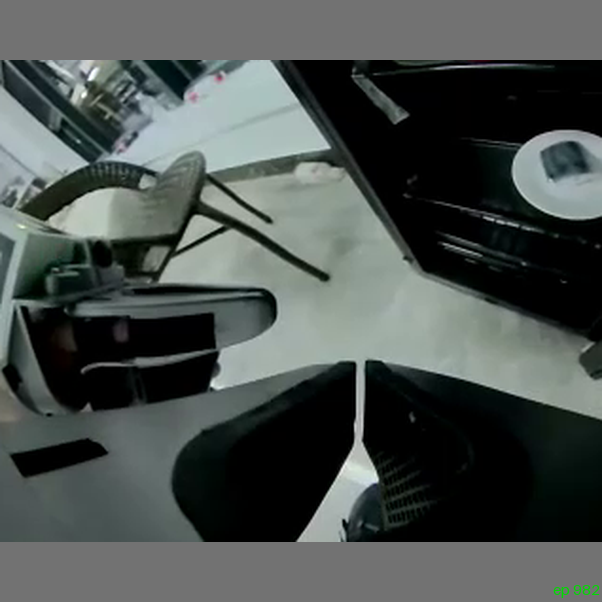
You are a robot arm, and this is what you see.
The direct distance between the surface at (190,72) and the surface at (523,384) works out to 177.8 cm.
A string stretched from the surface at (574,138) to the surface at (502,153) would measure 10.6 cm.
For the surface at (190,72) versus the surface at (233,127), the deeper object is the surface at (190,72).
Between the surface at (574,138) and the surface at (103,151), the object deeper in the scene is the surface at (103,151).
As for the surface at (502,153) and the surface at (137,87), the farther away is the surface at (137,87).
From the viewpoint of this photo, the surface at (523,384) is 42.0 cm away.
